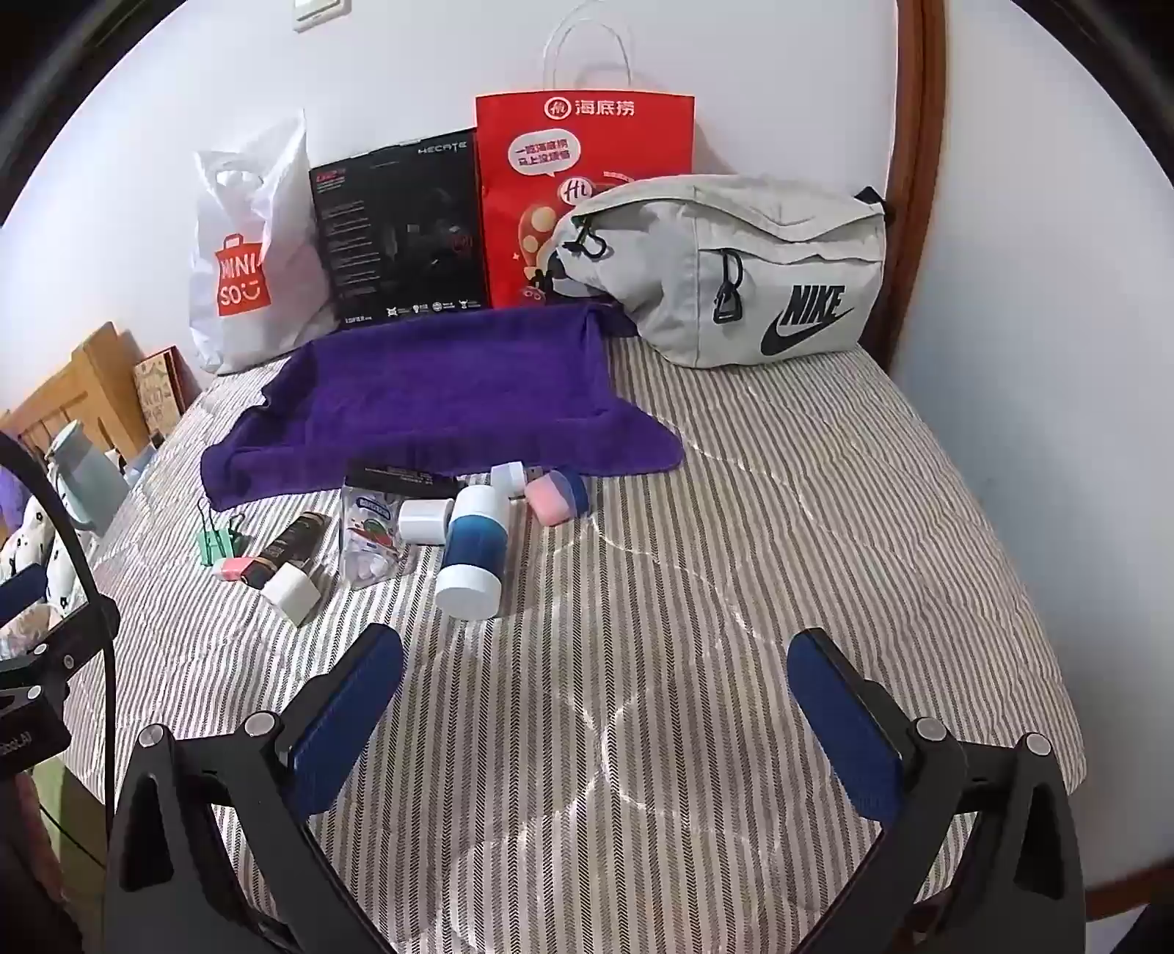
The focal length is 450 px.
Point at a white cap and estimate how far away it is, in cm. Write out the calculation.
Location: (467, 591)
Opposite edges: (435, 588), (501, 596)
Size in pixels = √((501 - 435)² + (596 - 588)²) = 66 px
True size ≈ 3.5 cm
Depth = focal length × true size / size in pixels = 450 × 3.5 / 66 = 23.9 cm
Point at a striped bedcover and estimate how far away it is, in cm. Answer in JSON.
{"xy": [601, 766], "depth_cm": 18.6}
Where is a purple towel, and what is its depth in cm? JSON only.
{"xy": [470, 392], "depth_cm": 38.7}
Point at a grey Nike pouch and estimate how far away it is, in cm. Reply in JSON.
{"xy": [727, 269], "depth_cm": 34.2}
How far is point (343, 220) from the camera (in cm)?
40.1
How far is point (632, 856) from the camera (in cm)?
15.5
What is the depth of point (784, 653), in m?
0.223
